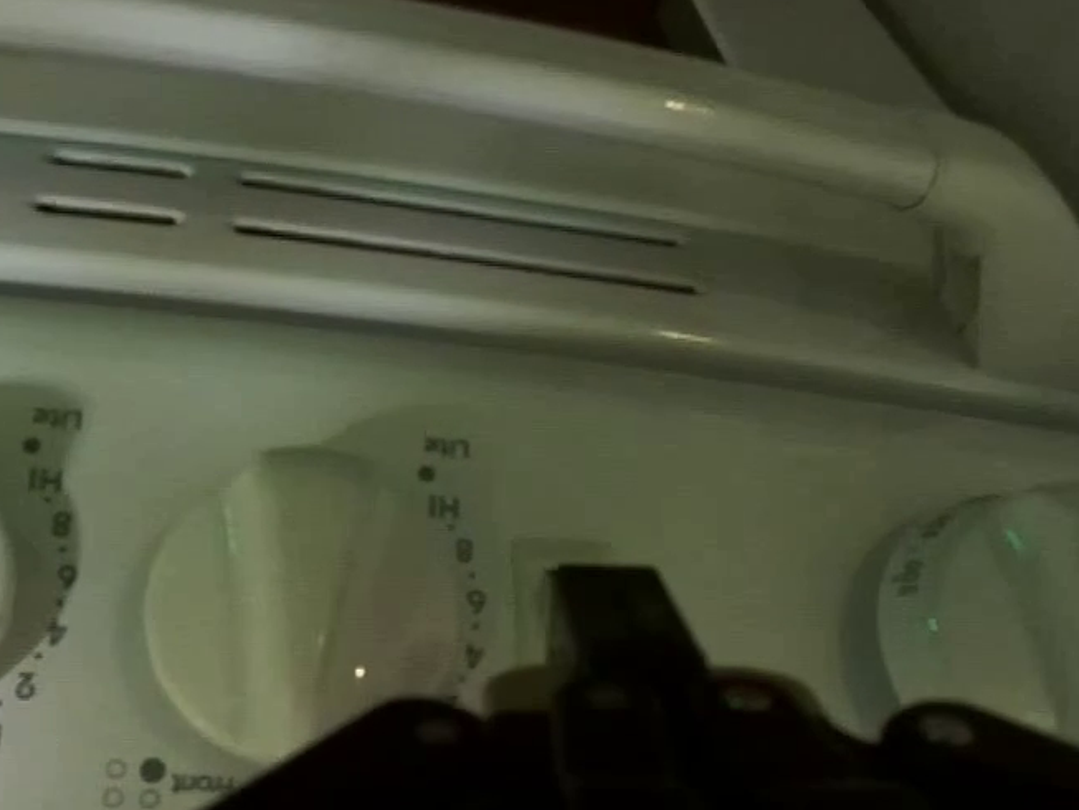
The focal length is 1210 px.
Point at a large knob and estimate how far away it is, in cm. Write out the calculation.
Pixel: (303, 599)
Opposite edges: (151, 652), (439, 540)
Size in the image = √((439 − 151)² + (652 − 540)²) = 309 px
True size ≈ 5.1 cm
Distance from the camera = focal length × true size ÷ size in the image = 1210 × 5.1 ÷ 309 = 20.0 cm
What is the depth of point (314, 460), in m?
0.19
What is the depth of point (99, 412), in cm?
21.7
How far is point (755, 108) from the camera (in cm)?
24.2
